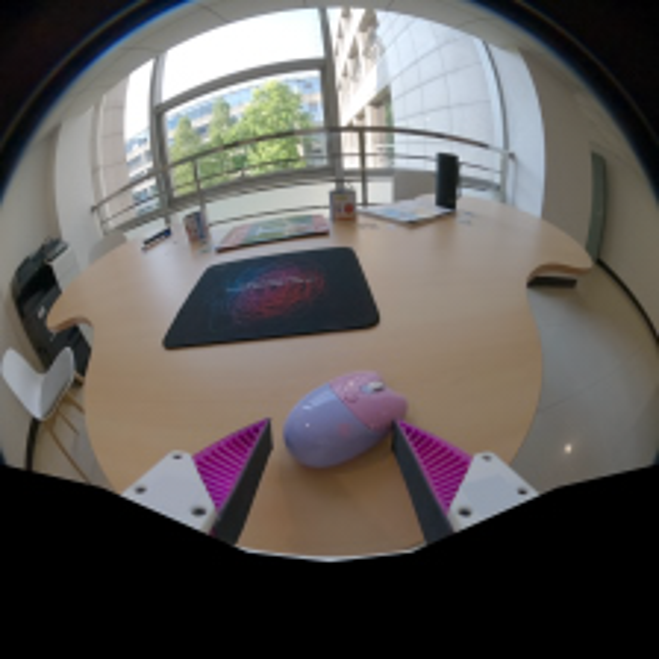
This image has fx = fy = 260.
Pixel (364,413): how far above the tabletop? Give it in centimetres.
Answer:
3.3 centimeters.
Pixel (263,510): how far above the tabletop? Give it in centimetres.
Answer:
0.0 centimeters.
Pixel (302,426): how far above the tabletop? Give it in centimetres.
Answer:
3.4 centimeters.
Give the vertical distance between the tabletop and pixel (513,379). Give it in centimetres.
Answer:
0.0 centimeters.
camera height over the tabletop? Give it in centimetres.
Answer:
19.7 centimeters.
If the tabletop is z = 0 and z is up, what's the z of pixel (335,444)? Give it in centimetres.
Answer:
2.9 centimeters.
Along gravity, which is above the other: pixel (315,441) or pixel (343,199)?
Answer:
Pixel (343,199).
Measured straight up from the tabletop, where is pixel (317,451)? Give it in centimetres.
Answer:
2.6 centimeters.
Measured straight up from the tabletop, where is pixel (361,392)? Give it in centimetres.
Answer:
3.4 centimeters.
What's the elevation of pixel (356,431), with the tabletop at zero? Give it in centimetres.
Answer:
3.0 centimeters.
